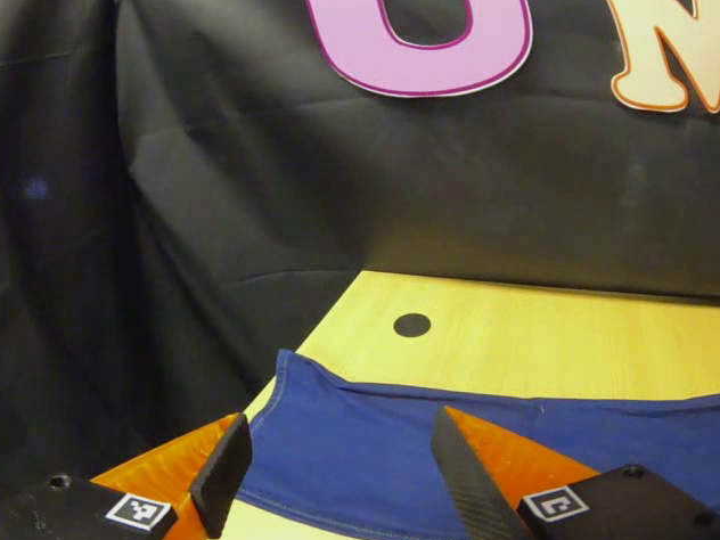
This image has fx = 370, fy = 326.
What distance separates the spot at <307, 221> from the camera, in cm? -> Somewhere near 56.8 cm.
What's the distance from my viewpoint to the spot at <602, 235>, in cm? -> Its depth is about 38.7 cm.
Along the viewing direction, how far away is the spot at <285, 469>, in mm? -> Roughly 313 mm.
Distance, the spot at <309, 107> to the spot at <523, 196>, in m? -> I get 0.303 m.
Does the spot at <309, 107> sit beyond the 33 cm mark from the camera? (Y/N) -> Y
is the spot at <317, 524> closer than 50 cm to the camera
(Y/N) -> Y
